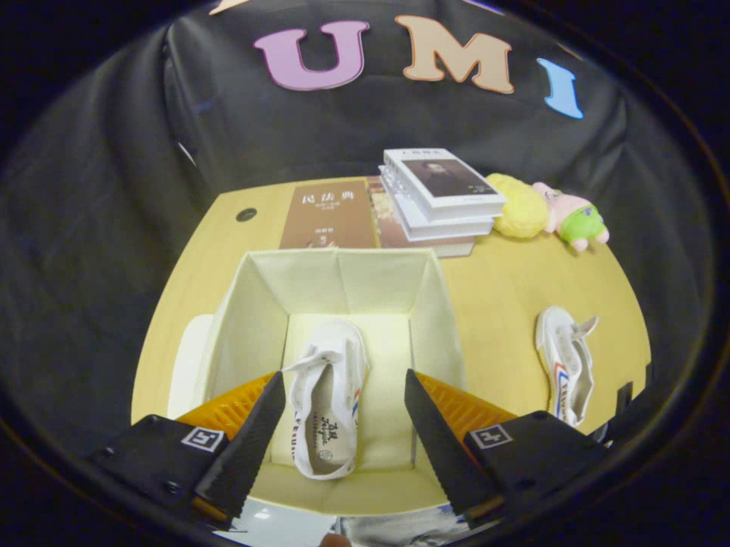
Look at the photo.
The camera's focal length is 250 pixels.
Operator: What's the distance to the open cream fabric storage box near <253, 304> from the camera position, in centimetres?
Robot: 24.6 centimetres.
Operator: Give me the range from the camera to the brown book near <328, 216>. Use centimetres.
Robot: 47.7 centimetres.
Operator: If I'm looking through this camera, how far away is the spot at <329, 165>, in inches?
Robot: 29.8 inches.
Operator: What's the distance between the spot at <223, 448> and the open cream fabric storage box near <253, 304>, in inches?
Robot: 8.1 inches.
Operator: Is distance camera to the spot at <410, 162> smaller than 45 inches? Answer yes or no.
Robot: Yes.
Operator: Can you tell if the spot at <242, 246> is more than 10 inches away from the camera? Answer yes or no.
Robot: Yes.
